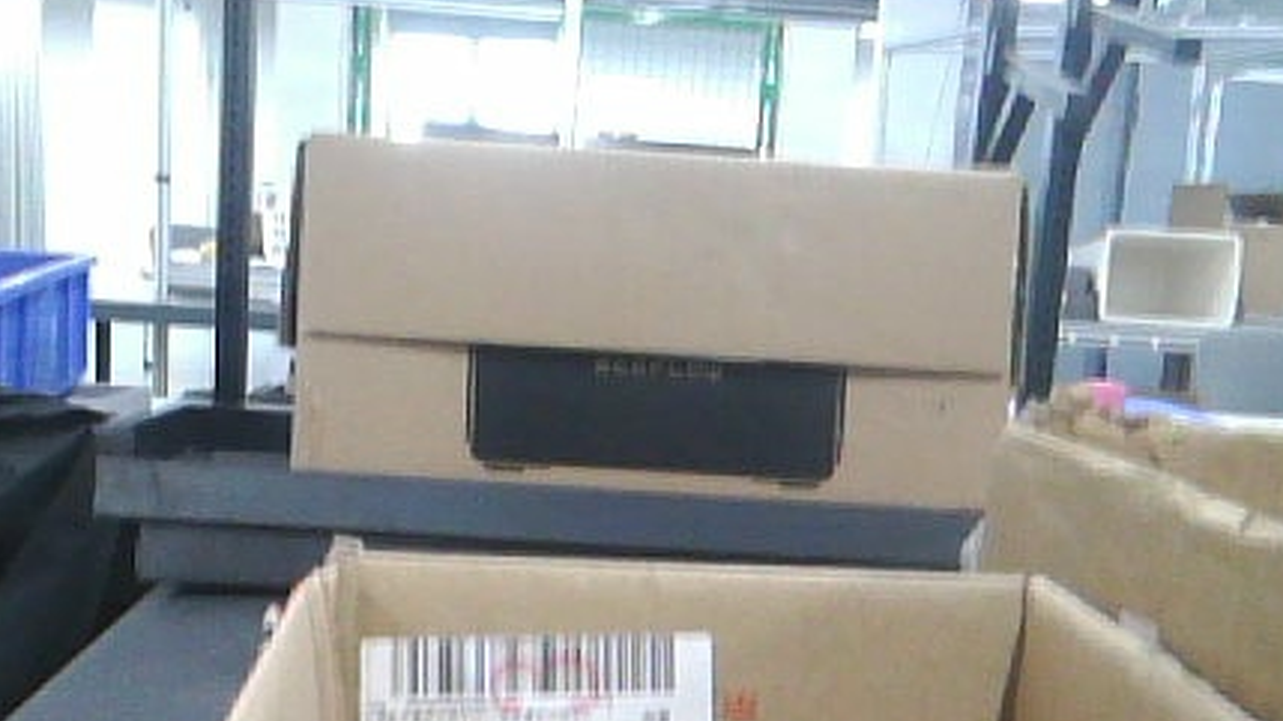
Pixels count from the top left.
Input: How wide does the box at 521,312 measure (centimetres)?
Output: Looks like 21.2 centimetres.
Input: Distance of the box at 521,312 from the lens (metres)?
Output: The depth is 0.946 metres.
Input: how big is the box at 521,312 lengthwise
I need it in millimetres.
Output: It's about 457 millimetres long.
